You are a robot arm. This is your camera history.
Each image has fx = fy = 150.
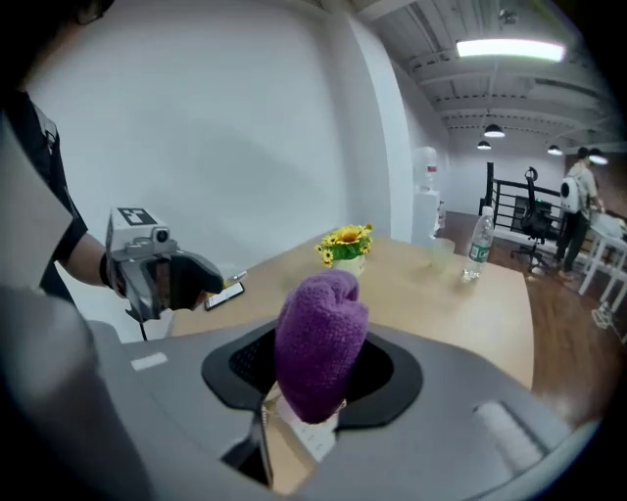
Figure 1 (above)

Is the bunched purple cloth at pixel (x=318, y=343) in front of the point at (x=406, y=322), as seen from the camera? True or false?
true

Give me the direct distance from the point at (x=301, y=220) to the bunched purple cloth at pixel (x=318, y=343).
82.6 centimetres

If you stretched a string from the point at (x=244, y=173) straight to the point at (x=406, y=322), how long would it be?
82.5 centimetres

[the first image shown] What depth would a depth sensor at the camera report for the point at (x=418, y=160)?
121.7 centimetres

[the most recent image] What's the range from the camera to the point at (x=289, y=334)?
6.4 centimetres

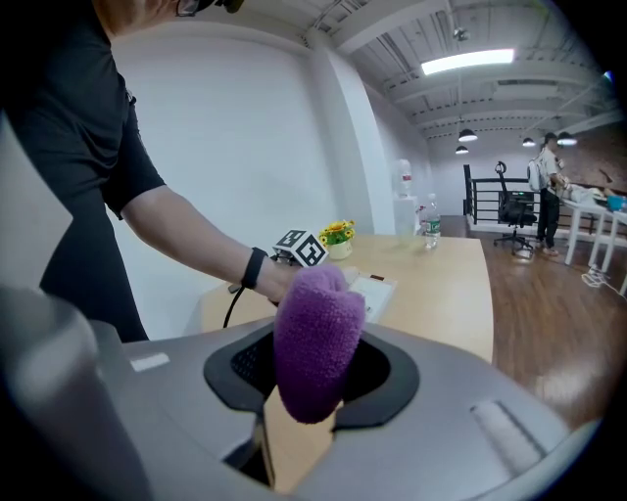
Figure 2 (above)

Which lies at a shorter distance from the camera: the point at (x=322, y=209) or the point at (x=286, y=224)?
the point at (x=286, y=224)

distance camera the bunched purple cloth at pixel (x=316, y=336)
6.7 centimetres

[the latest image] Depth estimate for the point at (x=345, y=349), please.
6.7 centimetres

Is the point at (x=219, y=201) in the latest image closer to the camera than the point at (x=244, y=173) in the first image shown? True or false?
false

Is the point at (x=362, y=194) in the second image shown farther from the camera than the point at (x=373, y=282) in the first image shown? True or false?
true

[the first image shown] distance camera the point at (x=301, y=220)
85.6 centimetres

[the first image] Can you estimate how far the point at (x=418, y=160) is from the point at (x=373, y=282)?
153.6 centimetres

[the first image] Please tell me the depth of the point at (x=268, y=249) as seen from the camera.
76.8 centimetres

